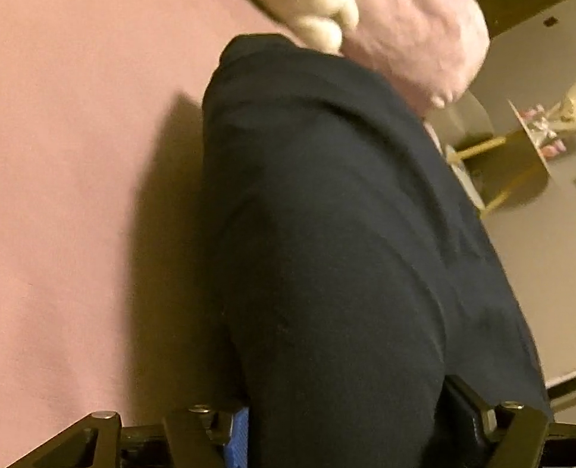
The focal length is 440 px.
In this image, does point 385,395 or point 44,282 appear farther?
point 44,282

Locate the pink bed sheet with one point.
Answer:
(14, 172)

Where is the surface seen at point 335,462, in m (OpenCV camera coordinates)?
(0.011, 0.059, 0.103)

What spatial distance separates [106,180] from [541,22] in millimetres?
3253

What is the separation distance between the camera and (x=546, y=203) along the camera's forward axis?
6.515ft

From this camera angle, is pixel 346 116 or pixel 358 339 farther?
pixel 346 116

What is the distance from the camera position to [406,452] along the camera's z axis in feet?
0.342

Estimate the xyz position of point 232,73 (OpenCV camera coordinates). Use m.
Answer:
(-0.029, -0.079, 0.210)

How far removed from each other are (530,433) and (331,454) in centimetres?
5.2

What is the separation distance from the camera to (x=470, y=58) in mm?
769

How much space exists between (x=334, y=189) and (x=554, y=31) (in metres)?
3.120

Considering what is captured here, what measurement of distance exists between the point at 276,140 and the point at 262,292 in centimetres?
6.4

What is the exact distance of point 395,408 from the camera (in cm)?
11.0

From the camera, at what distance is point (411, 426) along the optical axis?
0.108 m

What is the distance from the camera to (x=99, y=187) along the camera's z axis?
0.703 ft

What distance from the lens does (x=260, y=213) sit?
0.499ft

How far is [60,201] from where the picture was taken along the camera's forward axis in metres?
0.191

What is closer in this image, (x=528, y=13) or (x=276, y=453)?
(x=276, y=453)

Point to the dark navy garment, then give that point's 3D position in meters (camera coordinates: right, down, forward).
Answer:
(353, 256), at (0.020, 0.007, 0.138)
